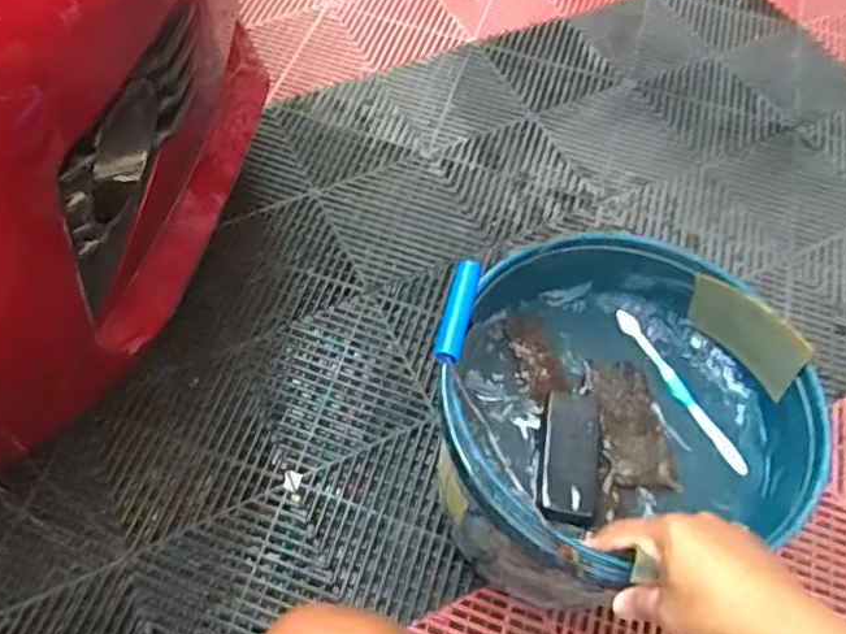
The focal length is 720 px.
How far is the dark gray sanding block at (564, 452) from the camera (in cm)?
61.2
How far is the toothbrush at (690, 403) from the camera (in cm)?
68.4
